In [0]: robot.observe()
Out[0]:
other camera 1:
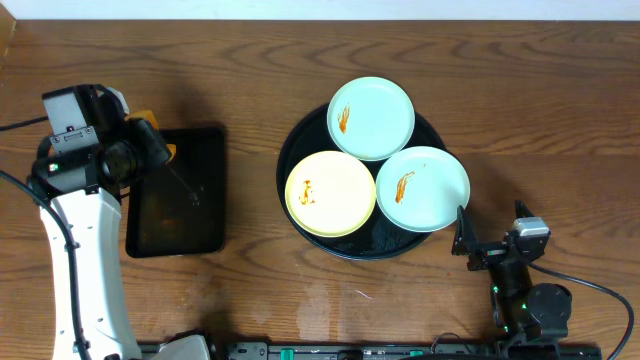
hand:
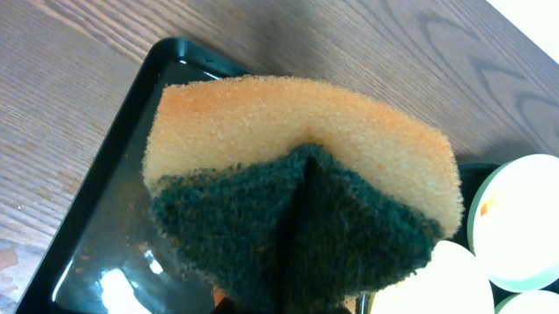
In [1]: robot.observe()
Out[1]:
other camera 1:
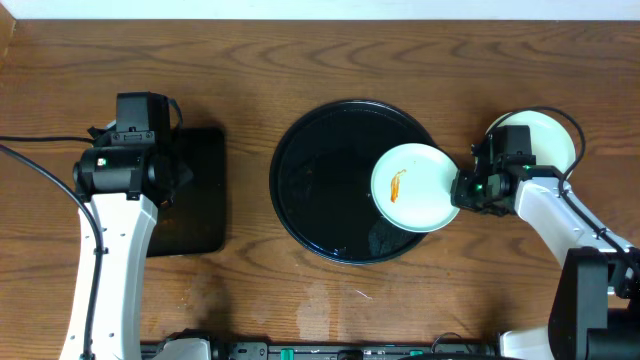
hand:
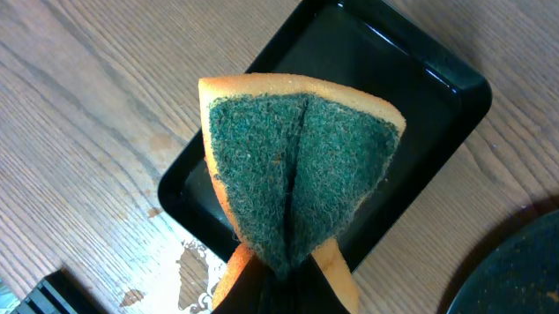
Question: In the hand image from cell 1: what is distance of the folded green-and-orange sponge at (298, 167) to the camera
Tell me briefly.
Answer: Roughly 75 mm.

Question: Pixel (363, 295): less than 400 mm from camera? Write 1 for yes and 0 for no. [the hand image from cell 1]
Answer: 1

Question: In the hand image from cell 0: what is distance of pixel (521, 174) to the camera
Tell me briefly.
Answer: It's about 374 mm away.

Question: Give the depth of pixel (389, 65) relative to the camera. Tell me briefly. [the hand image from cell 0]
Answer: 362 mm.

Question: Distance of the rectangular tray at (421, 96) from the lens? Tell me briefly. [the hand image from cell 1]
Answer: I'd estimate 280 mm.

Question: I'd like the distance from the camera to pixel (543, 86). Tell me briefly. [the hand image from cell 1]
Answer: The depth is 274 mm.

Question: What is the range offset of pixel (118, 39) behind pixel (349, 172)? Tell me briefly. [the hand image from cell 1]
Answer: Looks like 240 mm.

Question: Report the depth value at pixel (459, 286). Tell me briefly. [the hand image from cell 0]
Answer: Somewhere near 364 mm.

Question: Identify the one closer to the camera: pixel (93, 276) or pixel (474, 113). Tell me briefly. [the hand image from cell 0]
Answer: Pretty sure it's pixel (93, 276).

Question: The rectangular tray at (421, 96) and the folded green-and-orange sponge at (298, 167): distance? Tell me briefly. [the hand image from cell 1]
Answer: 254 mm

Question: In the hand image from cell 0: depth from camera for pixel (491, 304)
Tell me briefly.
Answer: It's roughly 357 mm from the lens.

